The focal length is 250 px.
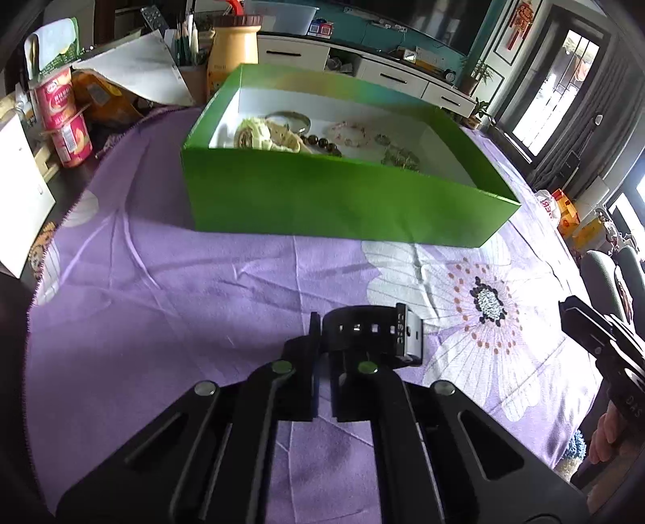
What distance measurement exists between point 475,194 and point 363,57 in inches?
70.57

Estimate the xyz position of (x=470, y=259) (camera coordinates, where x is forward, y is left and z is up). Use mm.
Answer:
(221, -150, -4)

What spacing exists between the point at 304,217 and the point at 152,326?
124mm

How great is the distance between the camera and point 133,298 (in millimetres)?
125

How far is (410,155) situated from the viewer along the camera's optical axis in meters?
0.298

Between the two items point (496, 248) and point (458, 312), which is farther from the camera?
point (496, 248)

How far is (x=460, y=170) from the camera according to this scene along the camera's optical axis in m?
0.255

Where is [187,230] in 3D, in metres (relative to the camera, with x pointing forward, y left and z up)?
(0.161, 0.099, 0.018)

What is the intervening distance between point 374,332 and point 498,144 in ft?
10.065

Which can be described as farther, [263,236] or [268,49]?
[268,49]

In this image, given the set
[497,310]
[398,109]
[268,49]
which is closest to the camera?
[497,310]

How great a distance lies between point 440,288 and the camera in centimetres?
19.1

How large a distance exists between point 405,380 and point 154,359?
157 mm

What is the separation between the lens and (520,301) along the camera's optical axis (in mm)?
210

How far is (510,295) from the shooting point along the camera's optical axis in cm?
21.1

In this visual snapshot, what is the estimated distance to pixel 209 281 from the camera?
0.147 metres

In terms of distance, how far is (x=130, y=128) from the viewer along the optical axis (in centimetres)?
20.2
